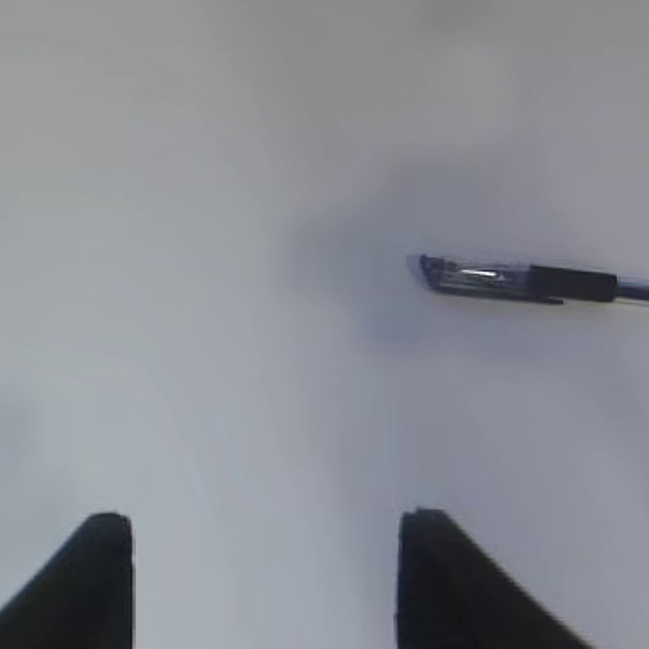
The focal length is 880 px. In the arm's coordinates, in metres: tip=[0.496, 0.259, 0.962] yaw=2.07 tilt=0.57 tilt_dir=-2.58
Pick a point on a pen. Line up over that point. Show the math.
Pen: pixel (531, 283)
Going straight down, the gripper lands at: (279, 544)
Gap right in the picture ≈ 0.090 m
Gap up in the picture ≈ 0.091 m
Picture right, in the arm's axes = (cos(yaw), sin(yaw)) = (cos(2.07), sin(2.07)) = (-0.479, 0.878)
Picture up, in the arm's axes = (-sin(yaw), cos(yaw)) = (-0.878, -0.479)
Move = gap right × picture right + gap up × picture up = 0.090 × (-0.479, 0.878) + 0.091 × (-0.878, -0.479) = (-0.123, 0.035) m
Goal = tip + move = (0.496, 0.259) + (-0.123, 0.035) = (0.373, 0.294) m
Length of the move = √((-0.123)² + 0.035²) = 0.128 m
Already lined up (within 0.02 m)? 0.128 ≥ 0.02, so no
